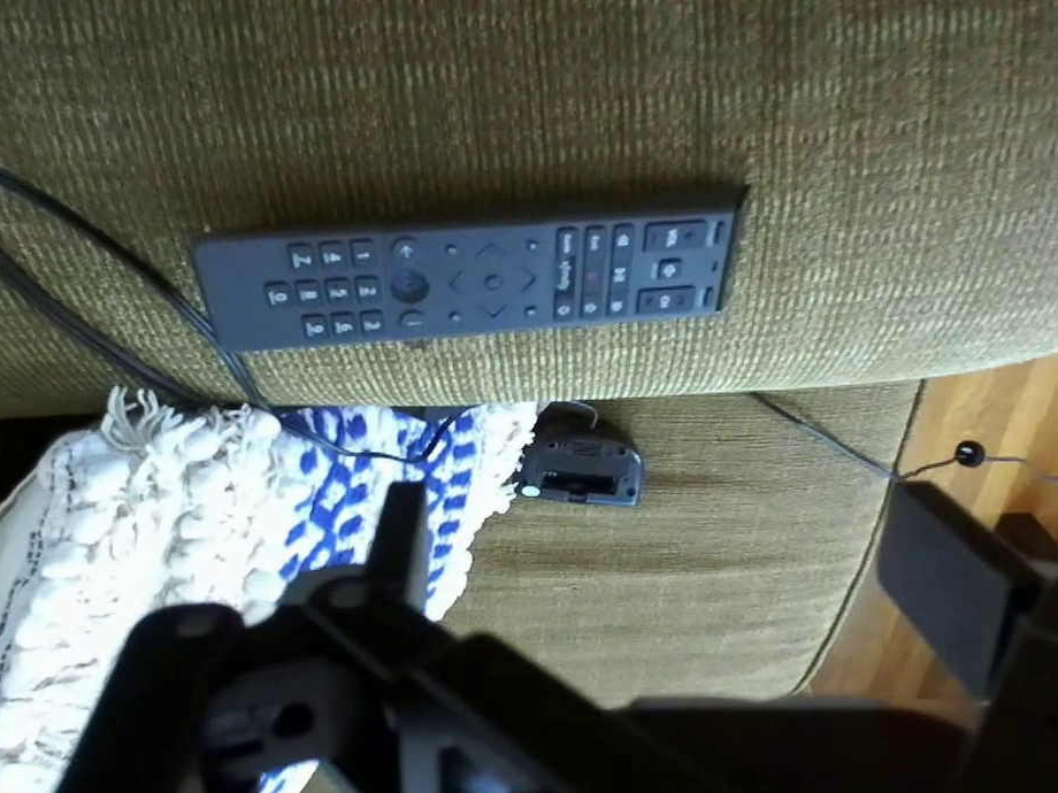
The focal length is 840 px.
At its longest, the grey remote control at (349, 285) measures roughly 16.9 centimeters.
